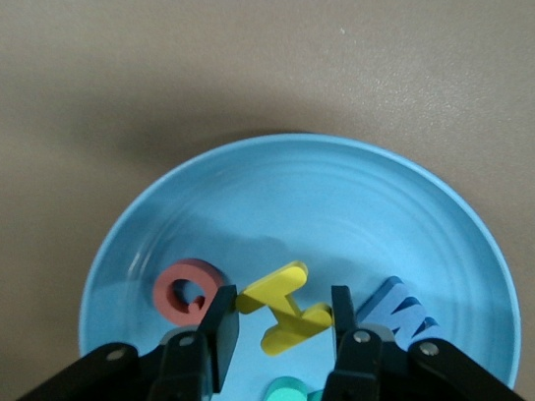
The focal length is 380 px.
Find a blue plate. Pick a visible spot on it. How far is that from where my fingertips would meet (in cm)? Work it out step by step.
Where the fingertips would meet: at (284, 305), depth ≈ 16.4 cm
Blue plate: at (344, 206), depth ≈ 18.0 cm
Forward = object depth - fingertip depth = 18.0 - 16.4 = 1.6 cm
Right of the fingertips ≈ 2.8 cm
Down from the fingertips ≈ -4.1 cm
Distance = sqrt(forward^2 + right^2 + down^2) = sqrt(1.6^2 + 2.8^2 + (-4.1)^2) = 5.2 cm
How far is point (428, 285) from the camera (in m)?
0.18
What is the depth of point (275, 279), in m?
0.15
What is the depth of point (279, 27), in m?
0.17
